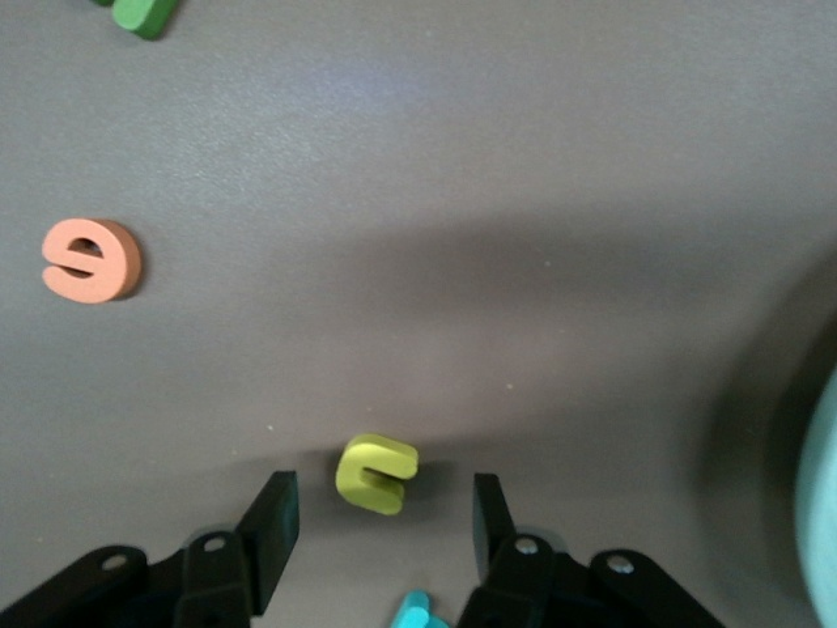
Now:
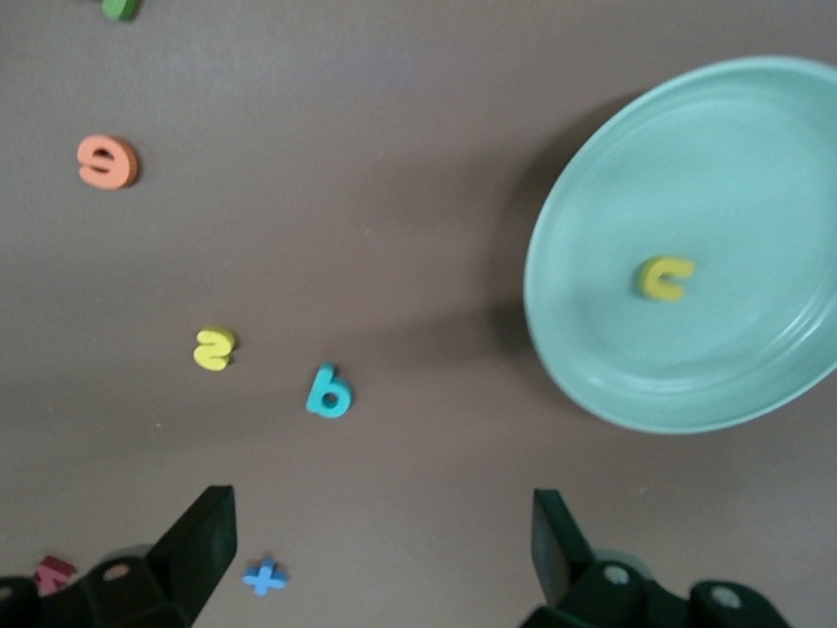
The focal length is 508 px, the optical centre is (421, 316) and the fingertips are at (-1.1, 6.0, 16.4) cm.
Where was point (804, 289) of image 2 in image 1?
out of view
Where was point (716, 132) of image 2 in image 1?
out of view
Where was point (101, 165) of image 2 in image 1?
[80, 265]
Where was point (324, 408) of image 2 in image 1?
out of view
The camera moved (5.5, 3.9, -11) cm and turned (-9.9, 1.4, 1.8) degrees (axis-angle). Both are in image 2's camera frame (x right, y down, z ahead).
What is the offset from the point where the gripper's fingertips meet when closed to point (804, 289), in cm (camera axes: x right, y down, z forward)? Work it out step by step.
Match in image 1: out of view, so can't triangulate
Depth ~ 28.4 cm
Right of the camera ~ 21.7 cm
Down from the camera ~ -1.5 cm
From the fingertips = (right, down, depth) - fingertips = (21.7, -1.5, 28.4) - (-1.1, 6.0, 16.4) = (22.8, -7.5, 12.0) cm
Between the fingers? no
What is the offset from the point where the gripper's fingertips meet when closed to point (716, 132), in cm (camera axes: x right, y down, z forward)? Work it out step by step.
Match in image 1: out of view, so can't triangulate
Depth ~ 25.2 cm
Right of the camera ~ 14.8 cm
Down from the camera ~ -9.2 cm
From the fingertips = (right, down, depth) - fingertips = (14.8, -9.2, 25.2) - (-1.1, 6.0, 16.4) = (15.9, -15.2, 8.8) cm
Between the fingers? no
